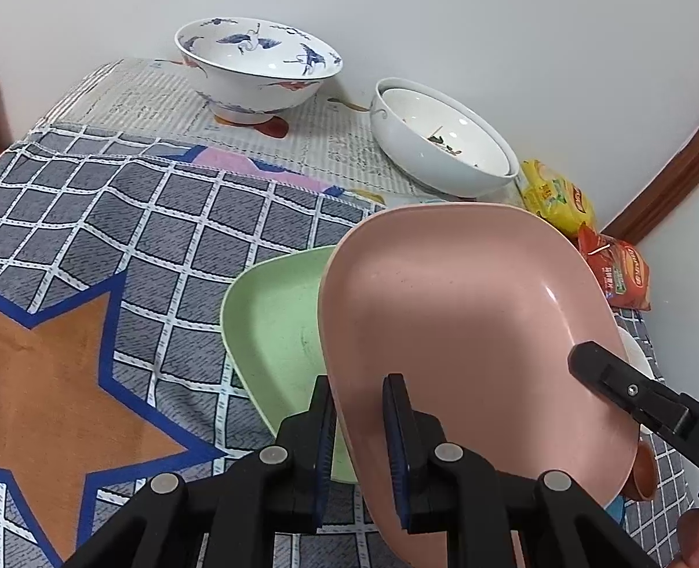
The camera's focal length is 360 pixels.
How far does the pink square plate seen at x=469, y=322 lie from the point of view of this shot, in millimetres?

155

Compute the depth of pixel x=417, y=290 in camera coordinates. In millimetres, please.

154

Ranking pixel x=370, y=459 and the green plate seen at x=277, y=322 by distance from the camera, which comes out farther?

green plate seen at x=277, y=322

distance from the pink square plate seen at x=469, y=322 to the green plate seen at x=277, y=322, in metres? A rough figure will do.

0.12

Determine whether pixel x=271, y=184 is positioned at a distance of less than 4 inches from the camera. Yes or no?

no

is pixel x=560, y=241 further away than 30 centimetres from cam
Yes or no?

no

